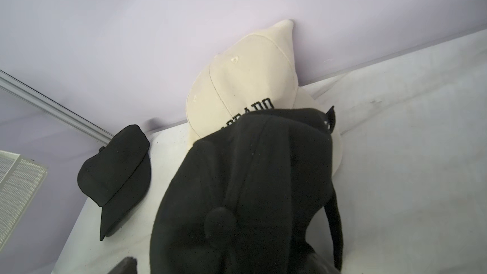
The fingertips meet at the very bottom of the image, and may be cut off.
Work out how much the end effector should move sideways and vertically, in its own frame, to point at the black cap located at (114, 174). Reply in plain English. To line the gripper up with the black cap located at (114, 174) in its own frame, it should move 231 mm left and 127 mm down.
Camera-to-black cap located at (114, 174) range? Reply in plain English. In this image, the depth of the black cap located at (114, 174) is roughly 412 mm.
